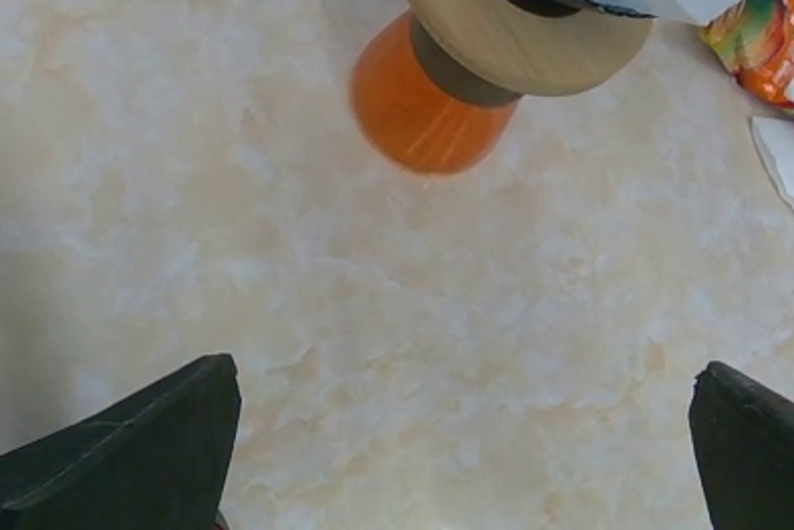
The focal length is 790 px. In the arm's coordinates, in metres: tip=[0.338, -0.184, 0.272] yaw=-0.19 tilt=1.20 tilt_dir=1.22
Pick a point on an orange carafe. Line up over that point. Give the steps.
Orange carafe: pixel (424, 109)
Where the gripper would land: (255, 467)
Gap right in the picture ≈ 0.060 m
Gap up in the picture ≈ 0.170 m
Picture right, in the arm's axes = (cos(yaw), sin(yaw)) = (cos(-0.19), sin(-0.19)) = (0.982, -0.189)
Picture up, in the arm's axes = (-sin(yaw), cos(yaw)) = (0.189, 0.982)
Move = gap right * picture right + gap up * picture up = 0.060 * (0.982, -0.189) + 0.170 * (0.189, 0.982) = (0.091, 0.156) m
Target = tip + move = (0.338, -0.184) + (0.091, 0.156) = (0.429, -0.028) m
Distance to move = sqrt(0.091^2 + 0.156^2) = 0.181 m
Lined up before moving (within 0.02 m)? 0.181 >= 0.02, so no
